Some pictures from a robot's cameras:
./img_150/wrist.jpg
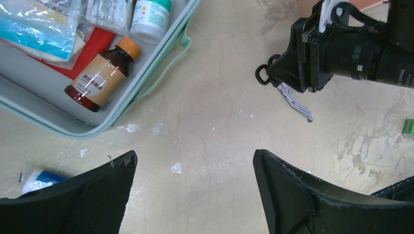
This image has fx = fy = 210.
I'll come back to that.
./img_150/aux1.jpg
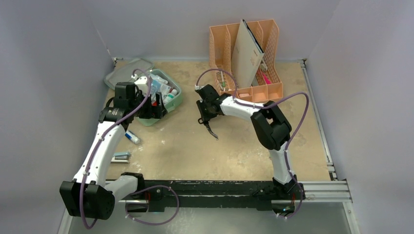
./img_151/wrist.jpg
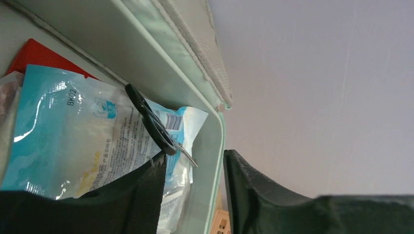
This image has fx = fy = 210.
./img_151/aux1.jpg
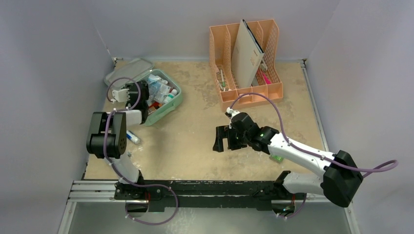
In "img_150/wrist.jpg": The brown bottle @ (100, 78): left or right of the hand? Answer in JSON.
{"value": "left"}
